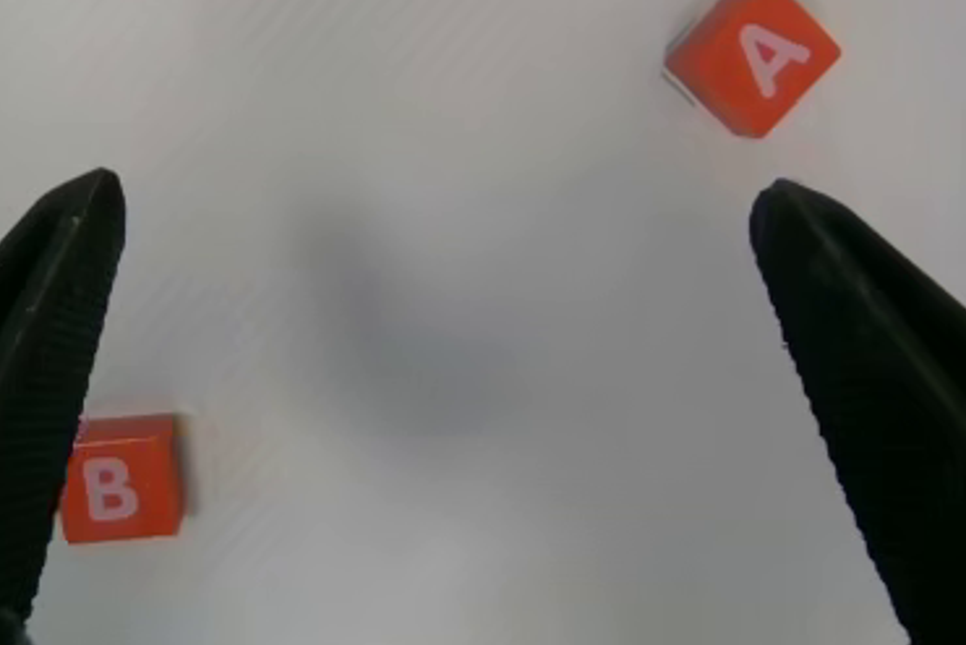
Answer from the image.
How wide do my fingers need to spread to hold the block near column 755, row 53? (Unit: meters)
~0.033m

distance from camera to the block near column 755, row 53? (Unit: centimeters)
~20.8cm

